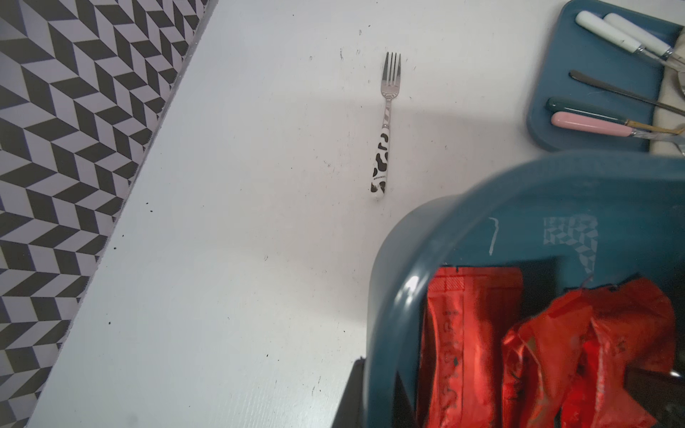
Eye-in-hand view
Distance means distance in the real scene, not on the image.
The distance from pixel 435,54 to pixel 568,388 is 0.376 metres.
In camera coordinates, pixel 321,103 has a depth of 0.325 metres.
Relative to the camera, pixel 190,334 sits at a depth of 0.264 metres.
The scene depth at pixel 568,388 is 0.113 metres.
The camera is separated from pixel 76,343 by 0.269 metres.
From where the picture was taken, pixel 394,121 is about 0.313 metres away.
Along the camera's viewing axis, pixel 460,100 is 0.318 metres out.
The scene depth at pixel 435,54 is 0.338 metres.
